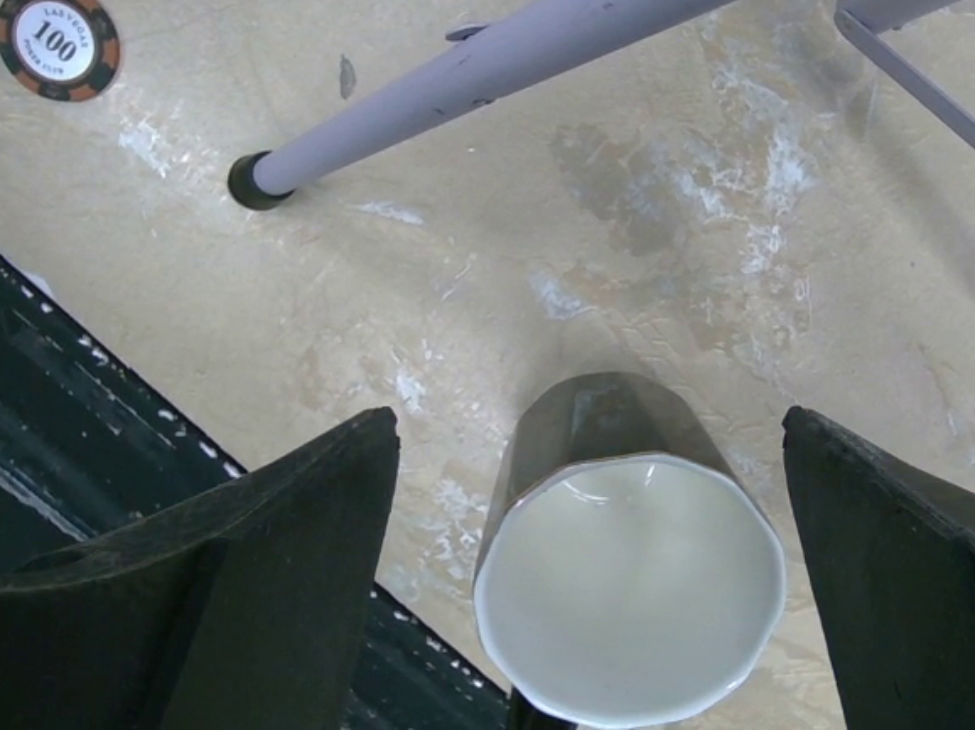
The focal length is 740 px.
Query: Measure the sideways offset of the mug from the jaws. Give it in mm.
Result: right by 12 millimetres
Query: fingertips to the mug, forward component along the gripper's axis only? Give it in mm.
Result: 19 millimetres
